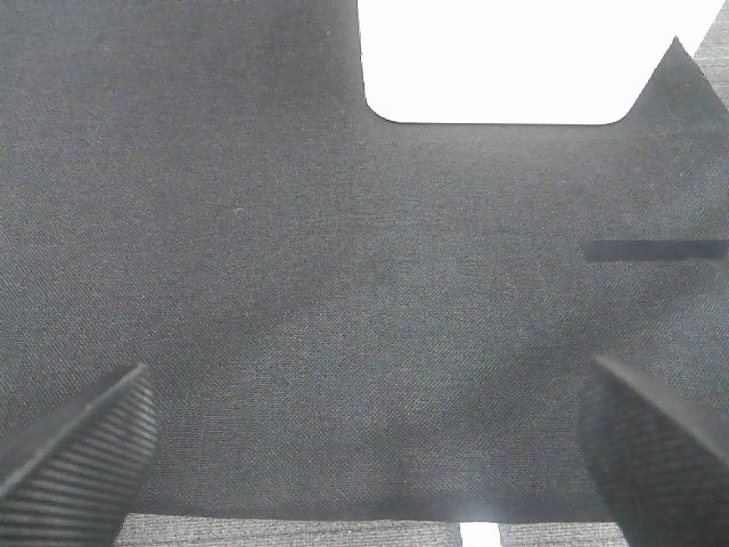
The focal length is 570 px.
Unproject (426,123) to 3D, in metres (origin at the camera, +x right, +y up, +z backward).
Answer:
(0.049, 0.104, -0.453)

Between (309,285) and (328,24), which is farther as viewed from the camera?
(328,24)

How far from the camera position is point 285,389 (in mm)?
336

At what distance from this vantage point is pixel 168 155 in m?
0.439

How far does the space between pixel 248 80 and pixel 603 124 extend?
0.290 m

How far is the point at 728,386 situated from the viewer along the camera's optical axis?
33.4 cm

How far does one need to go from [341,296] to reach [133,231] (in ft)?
0.508

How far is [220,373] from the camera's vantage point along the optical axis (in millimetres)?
342

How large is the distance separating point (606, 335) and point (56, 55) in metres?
0.498

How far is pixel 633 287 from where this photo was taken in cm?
37.0

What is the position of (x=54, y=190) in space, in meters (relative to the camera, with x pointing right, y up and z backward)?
(-0.227, 0.046, -0.420)

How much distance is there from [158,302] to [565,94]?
320 millimetres

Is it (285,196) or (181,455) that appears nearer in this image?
(181,455)

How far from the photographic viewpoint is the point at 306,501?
30.3cm

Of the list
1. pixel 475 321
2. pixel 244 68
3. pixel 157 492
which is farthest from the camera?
pixel 244 68

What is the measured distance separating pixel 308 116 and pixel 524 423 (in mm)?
282

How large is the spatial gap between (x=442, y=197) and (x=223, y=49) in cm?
24.7

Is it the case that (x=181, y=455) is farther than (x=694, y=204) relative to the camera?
No

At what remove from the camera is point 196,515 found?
0.301m

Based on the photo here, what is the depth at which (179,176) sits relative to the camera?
0.427m

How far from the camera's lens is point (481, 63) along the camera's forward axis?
0.396 meters

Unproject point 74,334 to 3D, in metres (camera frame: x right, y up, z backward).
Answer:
(-0.180, -0.050, -0.357)

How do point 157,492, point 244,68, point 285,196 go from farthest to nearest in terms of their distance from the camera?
point 244,68, point 285,196, point 157,492
